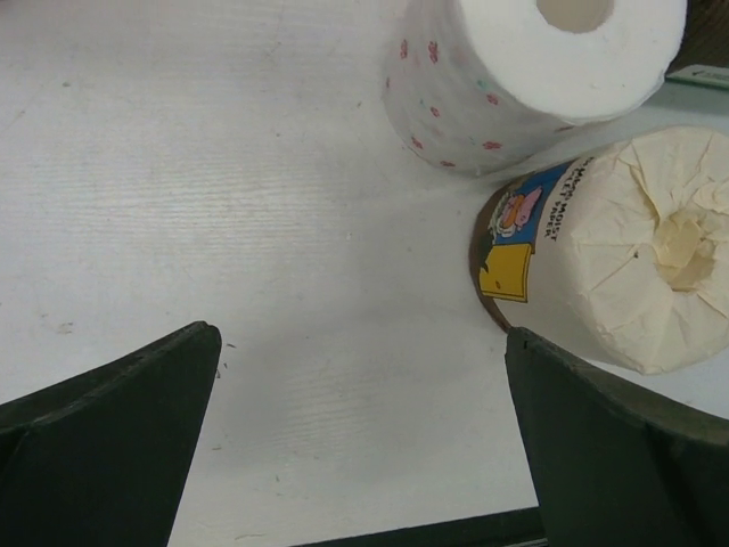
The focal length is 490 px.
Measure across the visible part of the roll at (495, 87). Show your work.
True size ≈ 14.0 cm
Edges: (384, 87), (657, 87)
Size in pixels = 657 - 384 = 273 px
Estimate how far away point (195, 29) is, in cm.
27.6
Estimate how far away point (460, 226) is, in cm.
31.1
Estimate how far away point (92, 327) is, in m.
0.267
